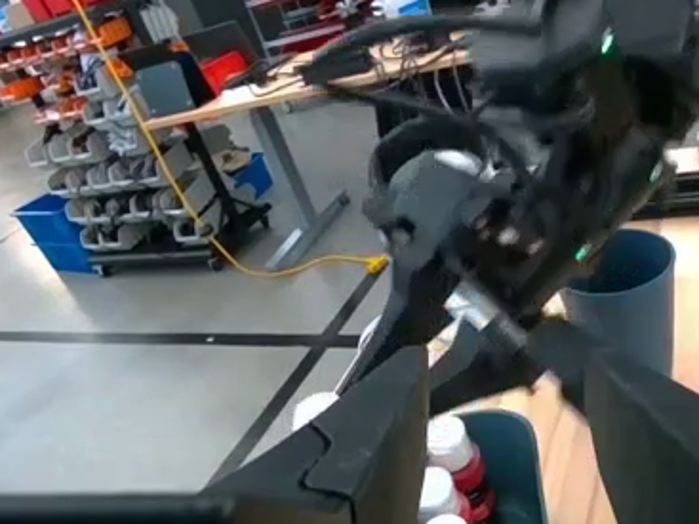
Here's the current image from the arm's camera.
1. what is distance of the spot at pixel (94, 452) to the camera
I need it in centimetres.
216.5 centimetres
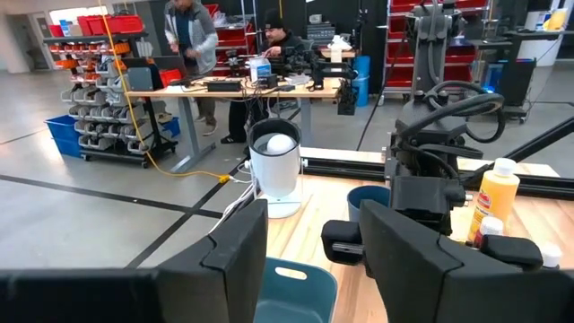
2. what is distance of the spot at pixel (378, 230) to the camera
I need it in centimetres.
8.8 centimetres
